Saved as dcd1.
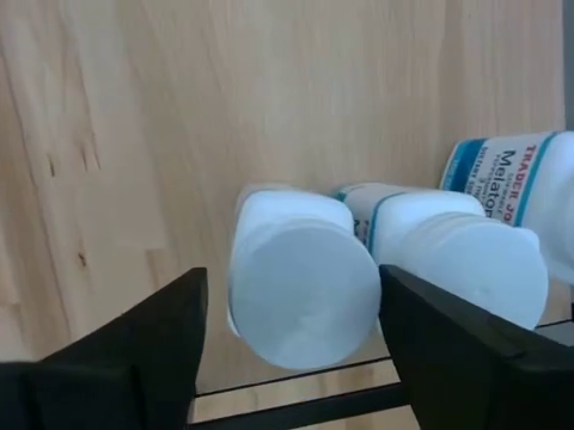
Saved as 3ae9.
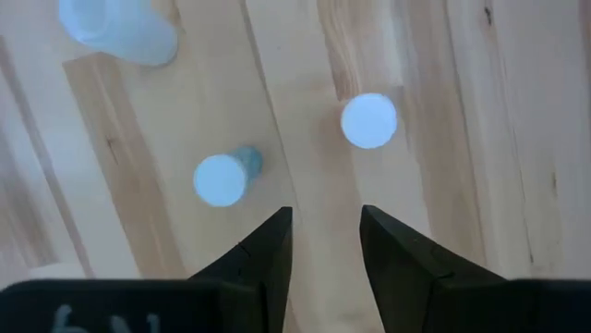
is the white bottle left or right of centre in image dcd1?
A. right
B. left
A.
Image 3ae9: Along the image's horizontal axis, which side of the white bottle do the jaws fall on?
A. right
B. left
A.
